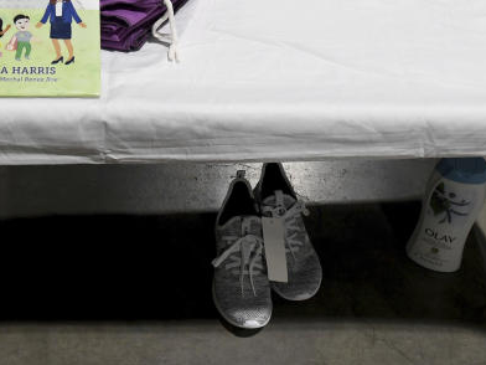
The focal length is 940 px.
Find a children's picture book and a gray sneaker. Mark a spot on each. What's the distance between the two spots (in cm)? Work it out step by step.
Children's picture book: pixel (10, 6), depth ≈ 123.1 cm
Gray sneaker: pixel (241, 261), depth ≈ 146.8 cm
Gap in the image plane ≈ 51.2 cm
Depth gap = 146.8 - 123.1 = 23.7 cm
Distance = √(gap in the image plane² + depth gap²) = √(51.2² + 23.7²) = 56.4 cm
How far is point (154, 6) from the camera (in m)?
1.295
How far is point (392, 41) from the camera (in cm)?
128.3
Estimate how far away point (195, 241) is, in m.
1.583
